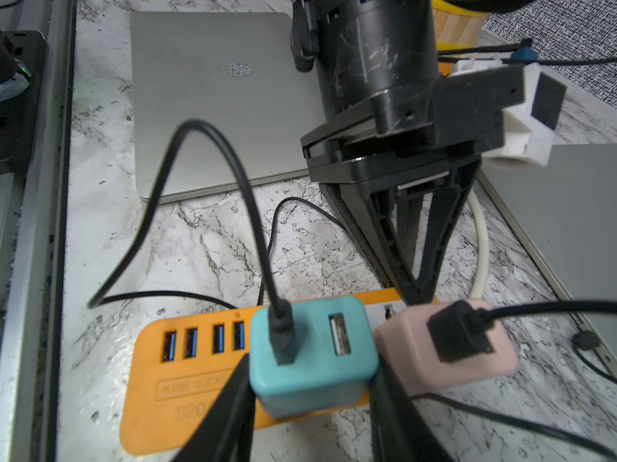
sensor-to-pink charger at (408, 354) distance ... 93 mm
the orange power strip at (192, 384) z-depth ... 108 mm
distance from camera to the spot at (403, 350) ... 95 mm
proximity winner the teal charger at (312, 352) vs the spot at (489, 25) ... the teal charger at (312, 352)
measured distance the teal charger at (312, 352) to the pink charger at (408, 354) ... 38 mm
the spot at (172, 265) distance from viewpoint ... 176 mm
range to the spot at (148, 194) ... 190 mm
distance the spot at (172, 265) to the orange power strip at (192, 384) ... 89 mm
